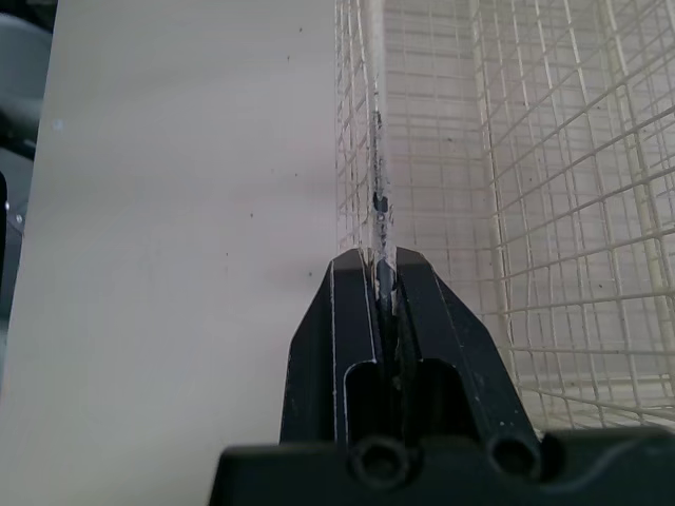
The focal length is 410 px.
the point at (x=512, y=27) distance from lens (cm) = 23.7
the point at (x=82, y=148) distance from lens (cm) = 19.9
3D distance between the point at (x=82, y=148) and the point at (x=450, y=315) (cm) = 20.4
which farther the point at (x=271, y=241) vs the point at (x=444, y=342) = point at (x=271, y=241)
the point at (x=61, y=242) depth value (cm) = 18.9
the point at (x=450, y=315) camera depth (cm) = 7.0
